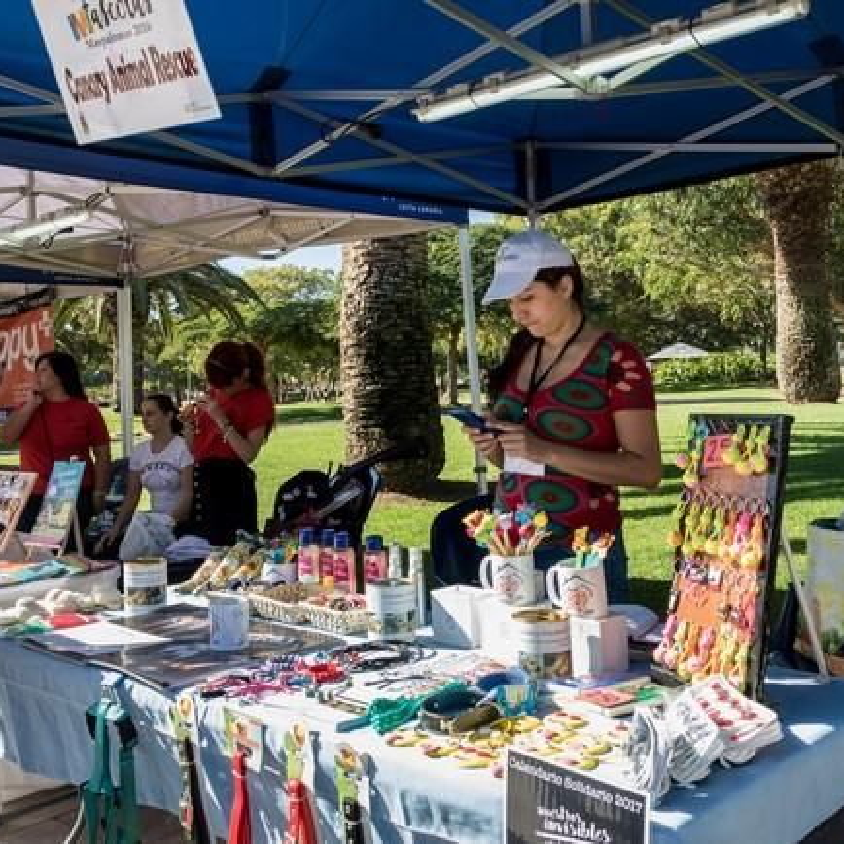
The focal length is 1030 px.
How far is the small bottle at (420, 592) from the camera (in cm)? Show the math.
Opposite edges: (414, 546), (421, 627)
Real size ≈ 20.2 cm
Size in the image = √((421 − 414)² + (627 − 546)²) = 81 px
Depth = focal length × real size ÷ size in the image = 1030 × 20.2 ÷ 81 = 256.9 cm
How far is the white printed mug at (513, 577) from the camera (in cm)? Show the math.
Opposite edges: (480, 580), (540, 580)
Real size ≈ 12.7 cm
Size in the image = 540 − 480 = 60 px
Depth = focal length × real size ÷ size in the image = 1030 × 12.7 ÷ 60 = 218.0 cm
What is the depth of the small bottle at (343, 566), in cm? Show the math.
Opposite edges: (346, 532), (346, 592)
Real size ≈ 16.2 cm
Size in the image = 592 − 532 = 60 px
Depth = focal length × real size ÷ size in the image = 1030 × 16.2 ÷ 60 = 278.1 cm
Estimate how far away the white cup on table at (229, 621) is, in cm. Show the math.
Opposite edges: (228, 593), (228, 651)
Real size ≈ 13.8 cm
Size in the image = 651 − 593 = 58 px
Depth = focal length × real size ÷ size in the image = 1030 × 13.8 ÷ 58 = 245.1 cm
